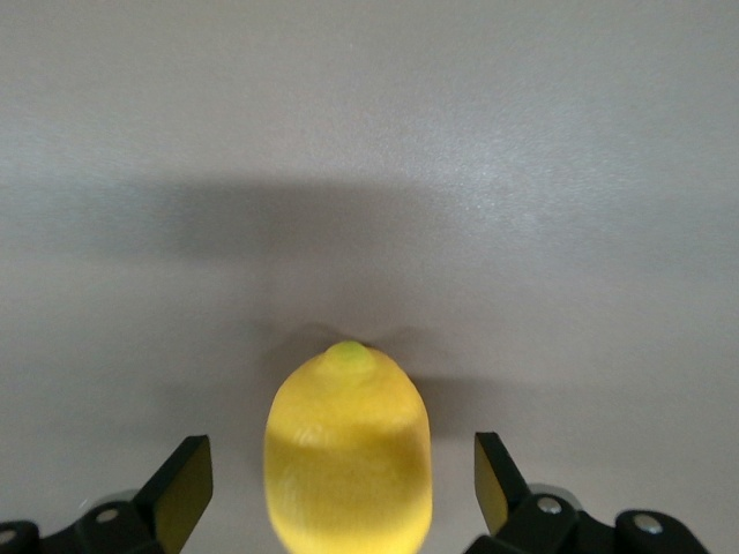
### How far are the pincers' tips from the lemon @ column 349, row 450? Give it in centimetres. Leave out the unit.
2.7

